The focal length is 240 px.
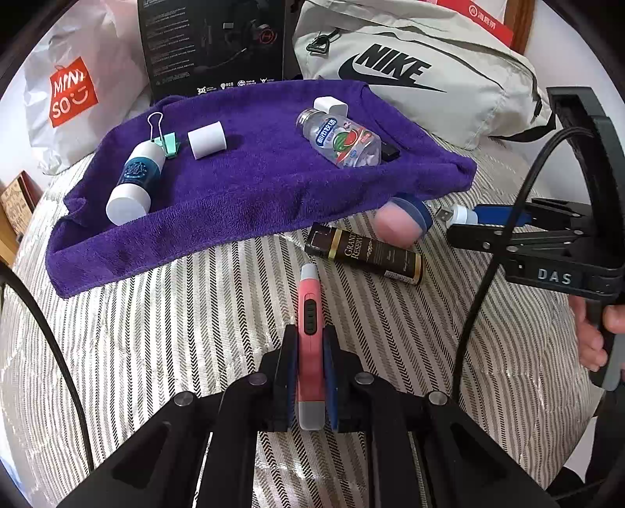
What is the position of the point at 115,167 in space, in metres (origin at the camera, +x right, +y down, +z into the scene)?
(-0.209, -0.112, 0.177)

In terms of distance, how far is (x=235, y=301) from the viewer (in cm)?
13.3

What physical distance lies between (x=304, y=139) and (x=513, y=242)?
19.7 centimetres

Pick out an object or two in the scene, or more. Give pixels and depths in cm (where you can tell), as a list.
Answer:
- clear candy bottle [340, 139]
- pink-blue case [402, 221]: 14.8 cm
- blue-white tube [135, 180]: 13.1 cm
- purple towel [242, 203]: 12.8 cm
- white roll [207, 140]: 17.2 cm
- dark Grand Reserve box [365, 252]: 14.3 cm

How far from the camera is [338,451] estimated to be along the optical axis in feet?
0.312

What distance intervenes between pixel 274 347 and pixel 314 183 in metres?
0.094

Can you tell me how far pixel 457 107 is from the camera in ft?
0.667

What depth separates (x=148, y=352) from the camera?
0.113 m

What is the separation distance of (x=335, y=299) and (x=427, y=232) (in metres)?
0.094

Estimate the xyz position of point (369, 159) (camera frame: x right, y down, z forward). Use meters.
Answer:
(0.048, -0.089, 0.173)

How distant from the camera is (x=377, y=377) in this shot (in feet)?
0.254

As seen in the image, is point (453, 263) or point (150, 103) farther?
point (150, 103)

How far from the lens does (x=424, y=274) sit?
0.490 ft

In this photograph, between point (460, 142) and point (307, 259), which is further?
point (460, 142)

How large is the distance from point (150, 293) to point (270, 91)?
25.8cm

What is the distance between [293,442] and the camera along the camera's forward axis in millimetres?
97

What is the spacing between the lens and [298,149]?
198 mm

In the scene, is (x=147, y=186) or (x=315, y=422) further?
(x=147, y=186)
